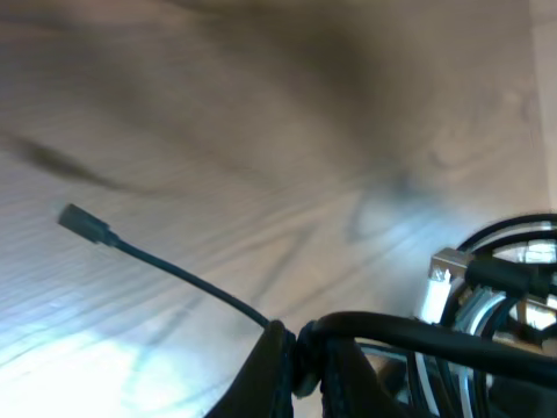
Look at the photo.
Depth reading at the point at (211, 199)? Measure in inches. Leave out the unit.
11.0
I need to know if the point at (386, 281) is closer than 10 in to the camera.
no
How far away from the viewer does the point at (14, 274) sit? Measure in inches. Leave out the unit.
8.4
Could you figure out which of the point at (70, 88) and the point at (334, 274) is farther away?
point at (334, 274)
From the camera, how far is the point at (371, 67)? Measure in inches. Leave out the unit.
14.9
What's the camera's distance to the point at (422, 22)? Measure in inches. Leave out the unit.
16.9
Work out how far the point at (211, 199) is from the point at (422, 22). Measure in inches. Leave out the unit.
13.4
